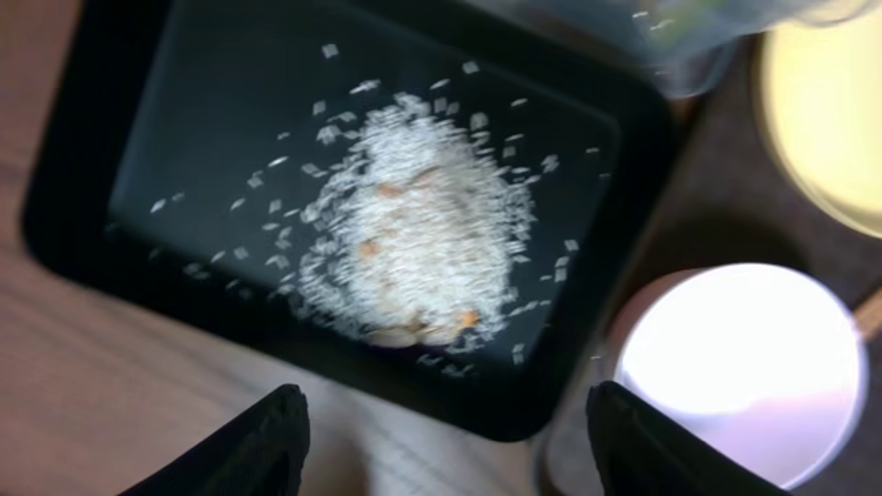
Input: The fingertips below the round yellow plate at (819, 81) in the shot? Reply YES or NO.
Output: YES
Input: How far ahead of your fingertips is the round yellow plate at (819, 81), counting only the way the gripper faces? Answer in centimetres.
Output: 18 centimetres
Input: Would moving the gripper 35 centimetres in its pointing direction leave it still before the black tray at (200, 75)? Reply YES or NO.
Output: NO
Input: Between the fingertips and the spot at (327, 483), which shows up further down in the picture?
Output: the spot at (327, 483)
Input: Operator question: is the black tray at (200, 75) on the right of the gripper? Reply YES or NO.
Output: NO
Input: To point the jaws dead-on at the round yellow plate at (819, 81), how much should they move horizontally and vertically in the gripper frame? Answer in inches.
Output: right 8 inches and up 2 inches
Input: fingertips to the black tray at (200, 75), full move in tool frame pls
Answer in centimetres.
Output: left 13 centimetres, up 5 centimetres and forward 18 centimetres
